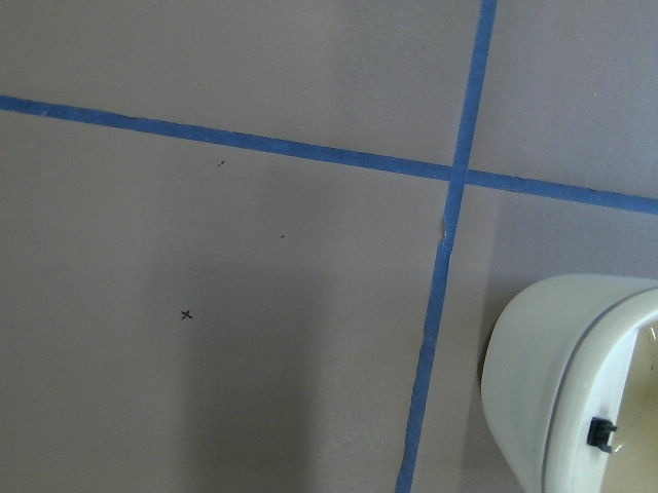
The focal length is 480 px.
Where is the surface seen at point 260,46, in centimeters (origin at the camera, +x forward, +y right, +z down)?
(32.2, -4.7, -13.5)

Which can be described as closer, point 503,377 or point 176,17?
point 503,377

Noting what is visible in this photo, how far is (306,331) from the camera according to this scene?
0.33 meters

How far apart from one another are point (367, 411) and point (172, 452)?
0.455 ft

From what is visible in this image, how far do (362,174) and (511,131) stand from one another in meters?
0.10

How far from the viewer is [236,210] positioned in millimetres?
325

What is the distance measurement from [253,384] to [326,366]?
5.2 cm

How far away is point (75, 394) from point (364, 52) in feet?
1.01

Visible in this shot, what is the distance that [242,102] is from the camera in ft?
1.06

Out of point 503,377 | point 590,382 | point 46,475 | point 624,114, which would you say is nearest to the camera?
point 590,382

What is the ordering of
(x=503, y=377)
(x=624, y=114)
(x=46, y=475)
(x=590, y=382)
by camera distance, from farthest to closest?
1. (x=46, y=475)
2. (x=624, y=114)
3. (x=503, y=377)
4. (x=590, y=382)

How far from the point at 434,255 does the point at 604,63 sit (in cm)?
16.9

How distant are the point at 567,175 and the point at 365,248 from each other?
14.2 centimetres

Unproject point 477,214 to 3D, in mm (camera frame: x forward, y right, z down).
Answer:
(318, 99, -21)

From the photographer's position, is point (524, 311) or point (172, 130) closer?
point (524, 311)

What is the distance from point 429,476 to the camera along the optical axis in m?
0.32

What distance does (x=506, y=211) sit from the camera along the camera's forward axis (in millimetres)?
318

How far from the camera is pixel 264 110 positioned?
32.3cm

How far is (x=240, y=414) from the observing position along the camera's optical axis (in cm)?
32.8

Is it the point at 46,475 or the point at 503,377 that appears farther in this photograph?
the point at 46,475

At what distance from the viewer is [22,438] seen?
33.4 centimetres

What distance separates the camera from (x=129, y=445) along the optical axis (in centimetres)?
33.1

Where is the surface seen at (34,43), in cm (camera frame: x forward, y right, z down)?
(32.9, -20.6, -14.0)
